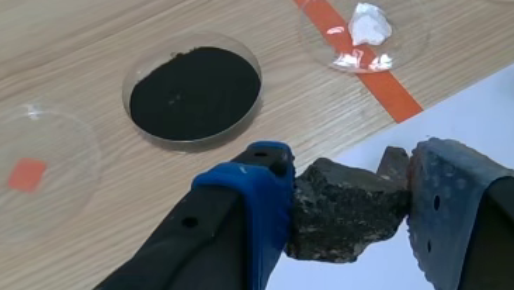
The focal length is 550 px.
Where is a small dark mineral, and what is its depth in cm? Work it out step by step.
Location: (346, 210)
Edge pixels: (294, 206), (400, 222)
Size in the image = √((400 - 294)² + (222 - 206)²) = 107 px
Actual size ≈ 2.8 cm
Distance = focal length · actual size / size in the image = 550 · 2.8 / 107 = 14.4 cm
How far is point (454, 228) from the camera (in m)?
0.124
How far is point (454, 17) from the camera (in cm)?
38.7
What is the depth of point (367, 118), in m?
0.343
